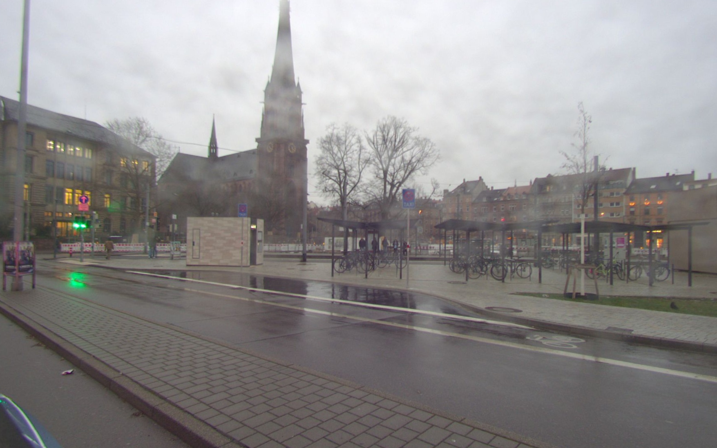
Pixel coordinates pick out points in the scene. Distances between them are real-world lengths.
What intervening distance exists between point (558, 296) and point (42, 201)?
81.3 meters

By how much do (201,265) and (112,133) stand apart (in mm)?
53039

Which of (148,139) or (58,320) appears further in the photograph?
(148,139)

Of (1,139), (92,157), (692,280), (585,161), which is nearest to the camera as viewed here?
(585,161)

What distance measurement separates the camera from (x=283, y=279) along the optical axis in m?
16.3

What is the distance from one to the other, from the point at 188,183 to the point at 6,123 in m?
28.5

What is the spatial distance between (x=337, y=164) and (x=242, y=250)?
1976 inches

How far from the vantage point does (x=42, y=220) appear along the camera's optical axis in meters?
68.1

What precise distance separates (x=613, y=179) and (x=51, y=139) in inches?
3347

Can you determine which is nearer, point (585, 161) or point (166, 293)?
point (166, 293)

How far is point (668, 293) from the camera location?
47.1 feet

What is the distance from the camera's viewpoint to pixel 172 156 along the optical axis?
67753mm

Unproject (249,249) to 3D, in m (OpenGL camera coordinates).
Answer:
(-6.30, -1.45, -23.42)

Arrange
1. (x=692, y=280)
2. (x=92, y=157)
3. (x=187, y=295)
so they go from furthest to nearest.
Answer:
(x=92, y=157) → (x=187, y=295) → (x=692, y=280)

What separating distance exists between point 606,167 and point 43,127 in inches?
3365

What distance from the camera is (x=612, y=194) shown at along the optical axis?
39.3 ft

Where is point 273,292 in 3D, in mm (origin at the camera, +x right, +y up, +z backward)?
(-2623, -2063, -12548)

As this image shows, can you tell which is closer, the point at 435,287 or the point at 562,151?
the point at 562,151

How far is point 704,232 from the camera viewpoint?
878 inches

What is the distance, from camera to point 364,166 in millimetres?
68561

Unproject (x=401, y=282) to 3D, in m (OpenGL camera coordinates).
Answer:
(1.77, -2.33, -16.65)

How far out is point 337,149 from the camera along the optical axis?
227ft

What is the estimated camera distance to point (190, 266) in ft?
77.0
